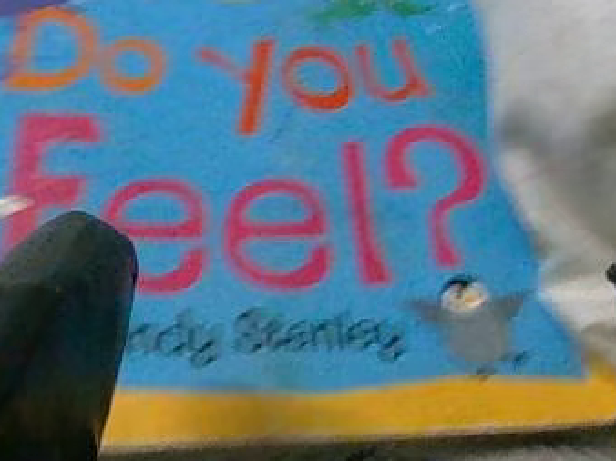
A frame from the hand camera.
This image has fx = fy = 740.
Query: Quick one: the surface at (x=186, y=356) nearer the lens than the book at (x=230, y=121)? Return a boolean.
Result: True
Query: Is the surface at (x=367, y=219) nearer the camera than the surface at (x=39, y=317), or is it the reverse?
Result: surface at (x=39, y=317)
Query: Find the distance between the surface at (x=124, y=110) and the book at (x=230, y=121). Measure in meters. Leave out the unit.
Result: 0.022
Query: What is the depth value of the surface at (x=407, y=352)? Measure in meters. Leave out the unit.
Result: 0.133
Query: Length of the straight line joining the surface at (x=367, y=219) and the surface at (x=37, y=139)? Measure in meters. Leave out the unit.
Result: 0.067
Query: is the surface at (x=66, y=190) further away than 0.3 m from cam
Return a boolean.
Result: False
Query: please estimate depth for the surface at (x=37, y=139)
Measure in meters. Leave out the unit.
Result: 0.147
